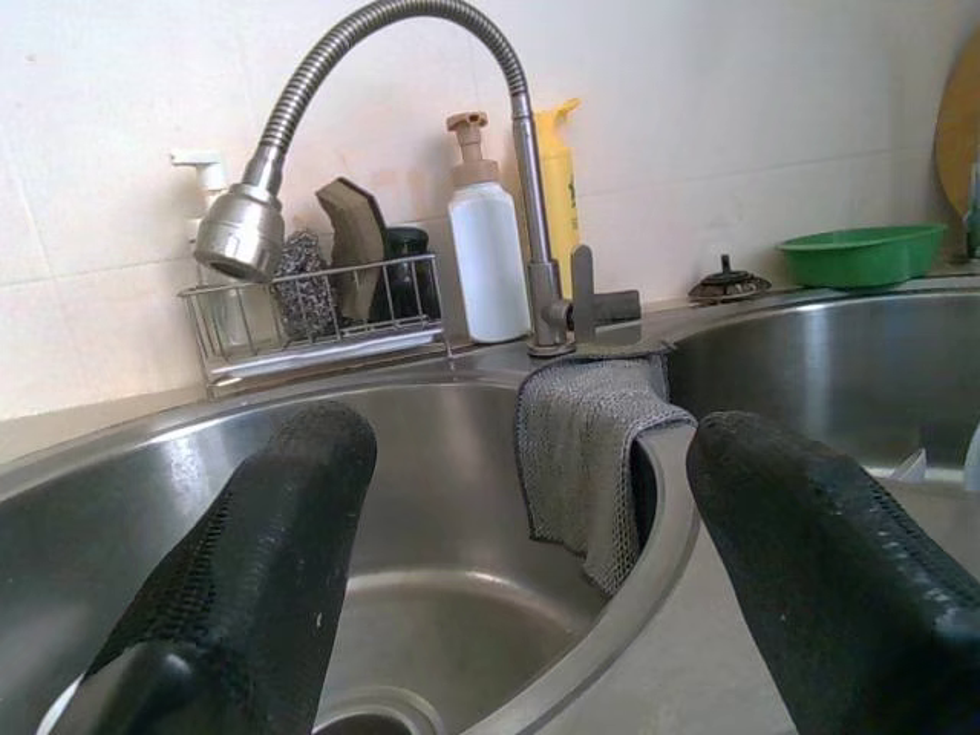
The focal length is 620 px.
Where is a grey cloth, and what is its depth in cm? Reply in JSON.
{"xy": [590, 401], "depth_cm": 36.6}
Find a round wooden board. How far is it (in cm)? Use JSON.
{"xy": [957, 138], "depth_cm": 67.0}
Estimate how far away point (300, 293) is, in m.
0.493
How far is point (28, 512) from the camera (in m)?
0.362
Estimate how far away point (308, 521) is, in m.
0.071
